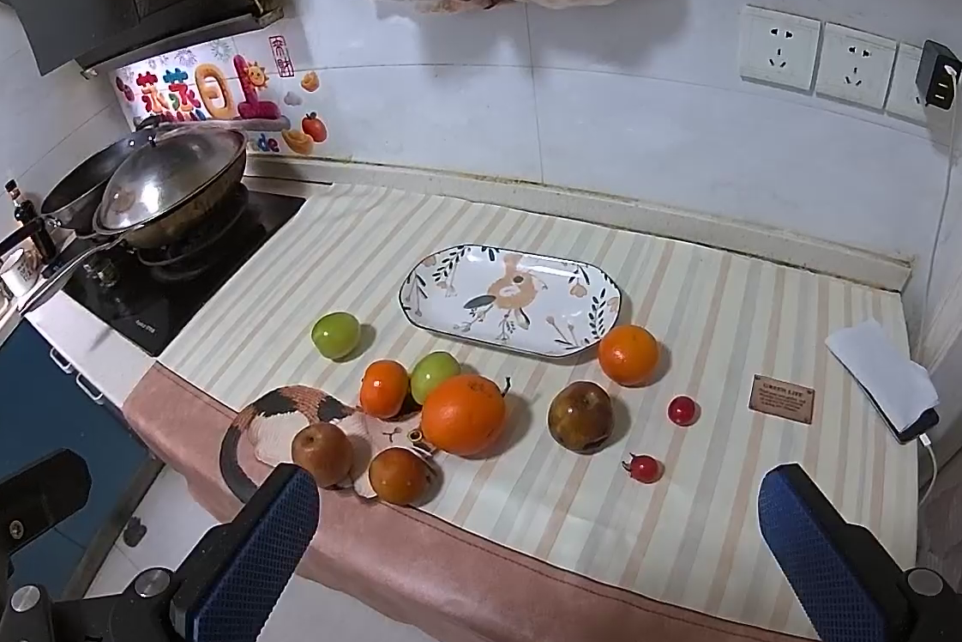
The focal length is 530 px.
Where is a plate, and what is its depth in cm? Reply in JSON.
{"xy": [496, 296], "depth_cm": 68.4}
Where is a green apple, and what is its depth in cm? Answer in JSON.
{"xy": [439, 366], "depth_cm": 55.6}
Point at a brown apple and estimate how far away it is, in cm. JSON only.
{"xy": [582, 408], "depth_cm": 50.0}
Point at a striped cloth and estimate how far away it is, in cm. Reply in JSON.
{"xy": [682, 541], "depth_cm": 45.0}
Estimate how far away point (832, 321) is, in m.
0.617
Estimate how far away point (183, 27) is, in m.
0.683
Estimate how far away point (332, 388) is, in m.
0.608
